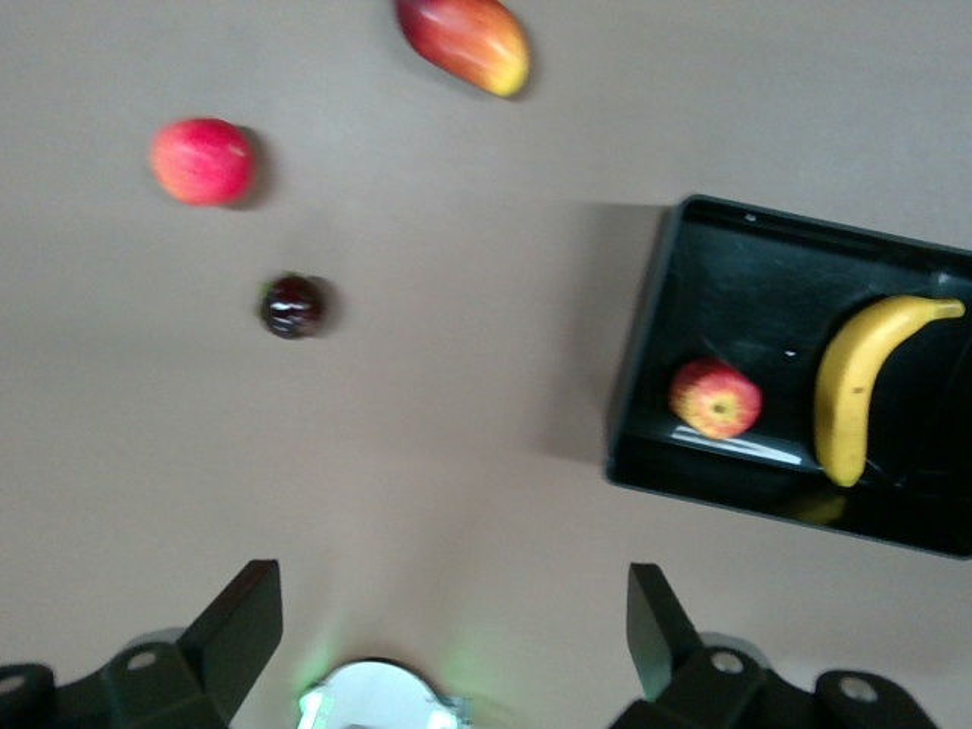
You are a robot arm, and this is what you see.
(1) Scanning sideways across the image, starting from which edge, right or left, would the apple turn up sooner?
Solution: right
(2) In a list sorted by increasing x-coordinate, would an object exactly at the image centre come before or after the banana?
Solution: before
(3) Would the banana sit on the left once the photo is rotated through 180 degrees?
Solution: yes
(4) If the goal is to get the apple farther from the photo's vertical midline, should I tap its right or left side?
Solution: left
